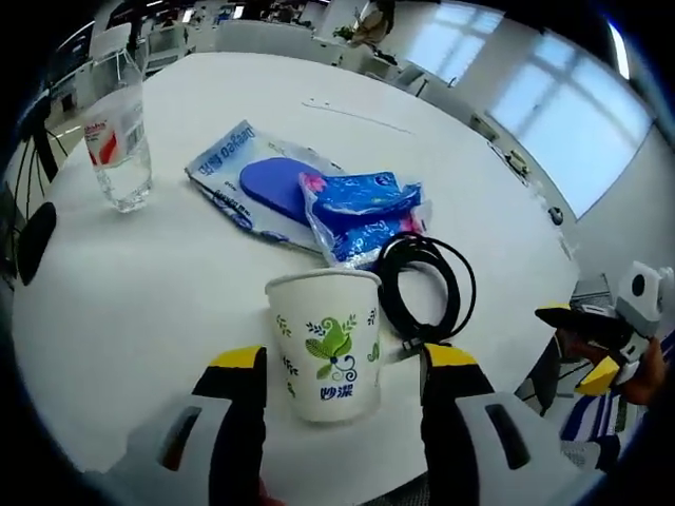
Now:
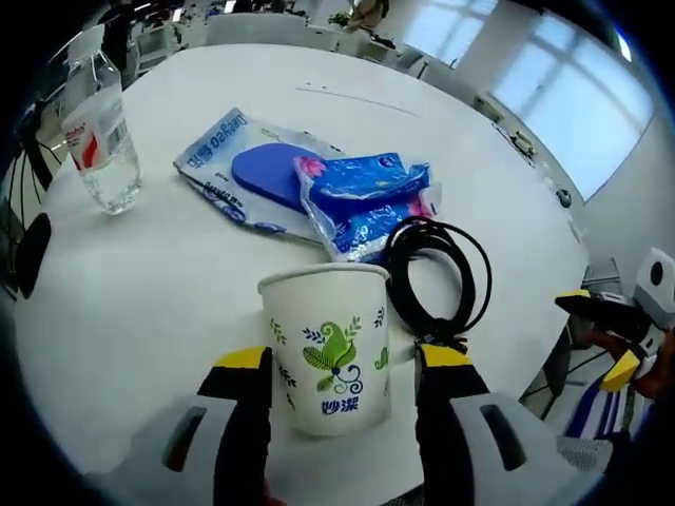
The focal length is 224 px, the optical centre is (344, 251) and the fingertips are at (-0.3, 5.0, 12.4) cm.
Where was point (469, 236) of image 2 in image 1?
[456, 251]
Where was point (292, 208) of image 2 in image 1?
[294, 219]
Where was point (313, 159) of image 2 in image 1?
[316, 175]
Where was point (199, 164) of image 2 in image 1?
[210, 172]
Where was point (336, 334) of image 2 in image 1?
[335, 328]
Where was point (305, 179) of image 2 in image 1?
[309, 194]
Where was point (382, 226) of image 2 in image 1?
[376, 239]
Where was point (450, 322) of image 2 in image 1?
[436, 327]
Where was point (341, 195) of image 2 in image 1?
[340, 210]
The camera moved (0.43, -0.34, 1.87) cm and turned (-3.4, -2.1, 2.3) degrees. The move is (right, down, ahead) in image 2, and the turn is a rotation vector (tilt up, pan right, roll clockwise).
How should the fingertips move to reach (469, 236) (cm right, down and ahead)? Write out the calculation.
Match in image 1: (456, 251)
Lens distortion: too large to triangulate
Depth by eye ≈ 18.6 cm
Right of the camera ≈ 11.8 cm
Down from the camera ≈ -1.4 cm
From the fingertips = (right, down, depth) − fingertips = (11.8, -1.4, 18.6) − (-0.3, 5.0, 12.4) = (12.1, -6.4, 6.2) cm
Between the fingers? no
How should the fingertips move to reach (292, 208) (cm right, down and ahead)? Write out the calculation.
Match in image 1: (294, 219)
Lens distortion: small
Corrected for the turn = (294, 219) rotated by (3.4, 2.1, -2.3) degrees = (301, 207)
Disparity in x = 301 − 292 = 9 px, too small to triangulate
Depth by eye ≈ 17.9 cm
Right of the camera ≈ -4.2 cm
Down from the camera ≈ -3.6 cm
From the fingertips = (right, down, depth) − fingertips = (-4.2, -3.6, 17.9) − (-0.3, 5.0, 12.4) = (-3.9, -8.6, 5.5) cm
Between the fingers? no
